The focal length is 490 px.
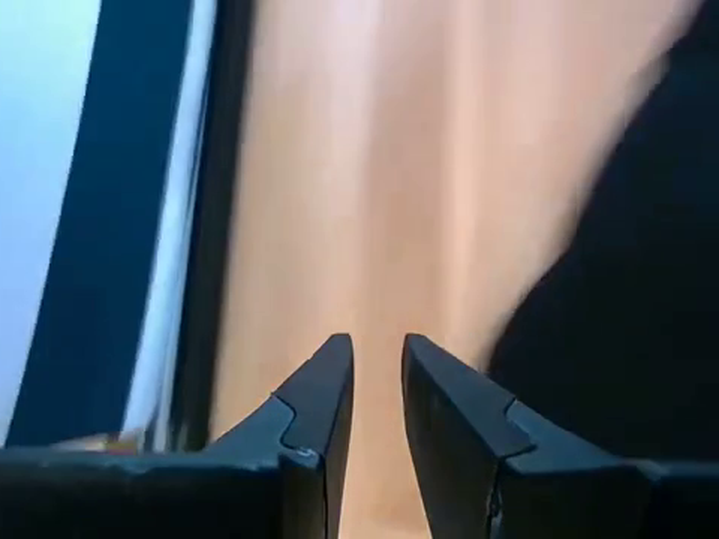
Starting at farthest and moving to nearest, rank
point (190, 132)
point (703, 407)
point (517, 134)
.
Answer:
1. point (190, 132)
2. point (517, 134)
3. point (703, 407)

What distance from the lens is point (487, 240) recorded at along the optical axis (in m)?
0.21

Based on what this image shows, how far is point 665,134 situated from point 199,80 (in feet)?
0.79

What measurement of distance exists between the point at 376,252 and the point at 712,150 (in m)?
0.13

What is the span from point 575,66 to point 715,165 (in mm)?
65

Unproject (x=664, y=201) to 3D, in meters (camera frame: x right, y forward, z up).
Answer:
(0.106, 0.178, 0.024)

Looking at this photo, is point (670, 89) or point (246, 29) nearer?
point (670, 89)

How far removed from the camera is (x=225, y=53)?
31.1 cm

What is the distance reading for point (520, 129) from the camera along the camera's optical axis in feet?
0.69

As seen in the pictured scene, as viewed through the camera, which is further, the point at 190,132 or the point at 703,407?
the point at 190,132

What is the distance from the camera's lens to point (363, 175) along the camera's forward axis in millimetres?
249

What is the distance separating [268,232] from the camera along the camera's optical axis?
0.28 metres

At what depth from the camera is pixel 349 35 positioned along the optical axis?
0.27 m

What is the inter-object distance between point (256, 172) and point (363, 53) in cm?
9.1

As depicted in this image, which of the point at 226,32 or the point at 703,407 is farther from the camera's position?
the point at 226,32

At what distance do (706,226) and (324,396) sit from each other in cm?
15.7

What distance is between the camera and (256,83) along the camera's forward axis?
0.30 m

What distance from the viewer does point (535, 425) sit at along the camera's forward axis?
0.07 meters

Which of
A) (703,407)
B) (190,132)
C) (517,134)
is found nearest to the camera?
(703,407)

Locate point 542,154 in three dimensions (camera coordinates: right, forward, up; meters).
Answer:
(0.074, 0.205, 0.047)

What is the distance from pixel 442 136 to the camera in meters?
0.23

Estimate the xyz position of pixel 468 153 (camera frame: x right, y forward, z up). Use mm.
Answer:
(48, 222, 52)

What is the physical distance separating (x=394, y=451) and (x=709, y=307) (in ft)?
0.42
